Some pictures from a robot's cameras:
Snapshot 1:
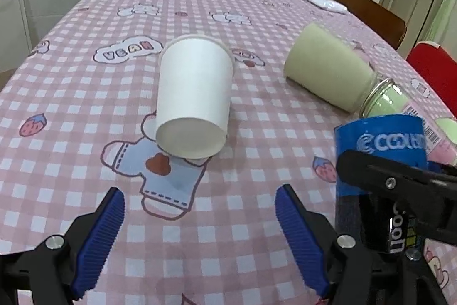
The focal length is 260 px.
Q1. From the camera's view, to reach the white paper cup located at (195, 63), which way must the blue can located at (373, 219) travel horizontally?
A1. left

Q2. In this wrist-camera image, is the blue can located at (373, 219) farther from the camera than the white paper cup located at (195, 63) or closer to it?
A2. closer

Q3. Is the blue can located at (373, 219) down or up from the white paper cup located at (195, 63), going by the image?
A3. down

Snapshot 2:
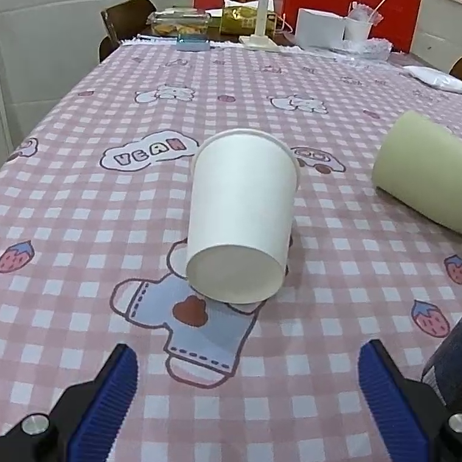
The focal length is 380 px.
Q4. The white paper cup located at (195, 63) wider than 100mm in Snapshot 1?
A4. No

